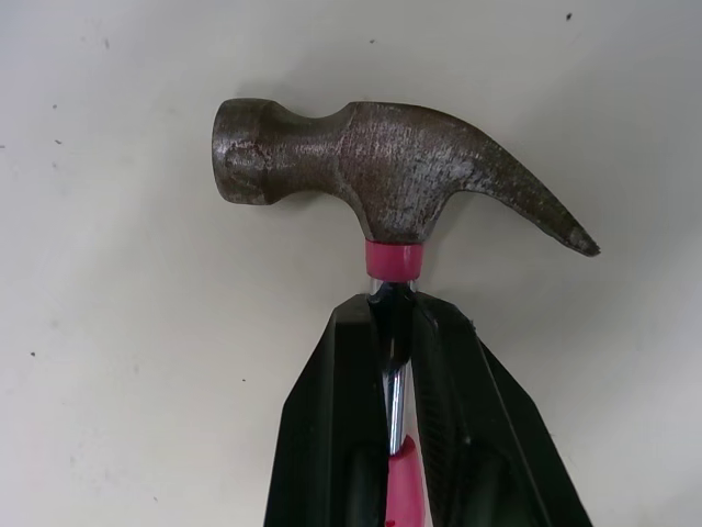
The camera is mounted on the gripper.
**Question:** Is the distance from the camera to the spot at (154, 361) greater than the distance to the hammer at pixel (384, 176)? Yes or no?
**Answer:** yes

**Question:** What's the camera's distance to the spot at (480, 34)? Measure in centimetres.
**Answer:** 8.8

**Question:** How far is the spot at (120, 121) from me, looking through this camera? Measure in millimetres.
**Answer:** 97

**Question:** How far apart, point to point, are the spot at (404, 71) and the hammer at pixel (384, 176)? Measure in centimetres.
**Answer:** 2.6

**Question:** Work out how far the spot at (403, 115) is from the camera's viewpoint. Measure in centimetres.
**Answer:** 7.8

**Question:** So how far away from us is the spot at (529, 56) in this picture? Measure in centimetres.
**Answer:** 8.8

